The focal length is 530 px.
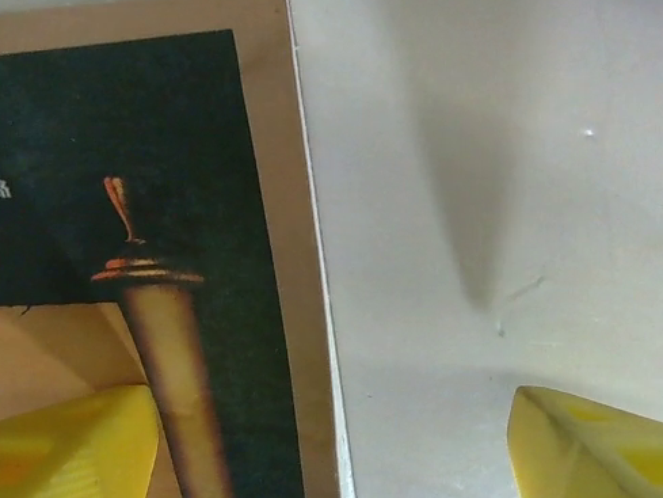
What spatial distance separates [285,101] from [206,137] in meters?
0.012

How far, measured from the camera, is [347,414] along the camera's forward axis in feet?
0.349

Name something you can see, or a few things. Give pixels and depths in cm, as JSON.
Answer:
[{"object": "book", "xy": [101, 239], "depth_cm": 8.3}, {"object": "smooth white table", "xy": [547, 102], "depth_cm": 7.5}]

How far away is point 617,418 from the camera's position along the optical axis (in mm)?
79

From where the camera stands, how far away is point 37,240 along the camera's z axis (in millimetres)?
84

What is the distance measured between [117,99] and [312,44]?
2.8 centimetres

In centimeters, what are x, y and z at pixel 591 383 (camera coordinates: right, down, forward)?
(4.7, 2.4, 9.7)

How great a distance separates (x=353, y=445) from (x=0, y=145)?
0.274ft

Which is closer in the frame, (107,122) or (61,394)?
(107,122)

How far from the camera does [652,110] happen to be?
7.4 centimetres

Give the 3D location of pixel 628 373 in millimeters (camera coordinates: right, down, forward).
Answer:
(53, 22, 95)

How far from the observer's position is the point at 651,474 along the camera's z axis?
7.3 cm

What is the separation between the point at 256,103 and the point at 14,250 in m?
0.048

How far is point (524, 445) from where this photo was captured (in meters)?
0.090

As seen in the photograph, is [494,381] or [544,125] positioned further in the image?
[494,381]

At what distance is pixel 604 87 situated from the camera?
73 millimetres

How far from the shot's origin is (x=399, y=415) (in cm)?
10.5
